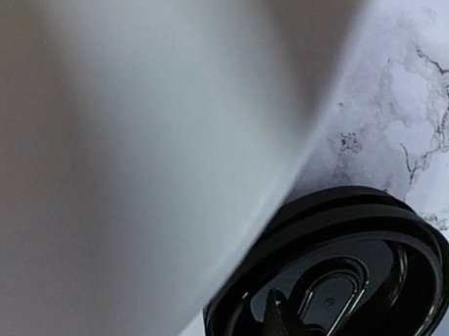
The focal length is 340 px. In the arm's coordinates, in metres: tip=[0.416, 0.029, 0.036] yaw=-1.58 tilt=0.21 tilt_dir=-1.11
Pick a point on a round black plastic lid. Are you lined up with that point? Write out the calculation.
Round black plastic lid: at (366, 272)
Where the gripper would land: (214, 309)
Offset right in the image ≈ 0.058 m
Offset up in the image ≈ -0.004 m
Image right, in the arm's axes = (cos(yaw), sin(yaw)) = (cos(-1.58), sin(-1.58)) = (-0.009, -1.000)
Image up, in the arm's axes = (-sin(yaw), cos(yaw)) = (1.000, -0.009)
Move = offset right · image right + offset up · image up = 0.058 · (-0.009, -1.000) + (-0.004) · (1.000, -0.009) = (-0.005, -0.058) m
New position = tip + move = (0.416, 0.029) + (-0.005, -0.058) = (0.411, -0.029) m
Distance to move = √((-0.005)² + (-0.058)²) = 0.058 m
Lined up (within 0.02 m)? 0.058 ≥ 0.02, so no
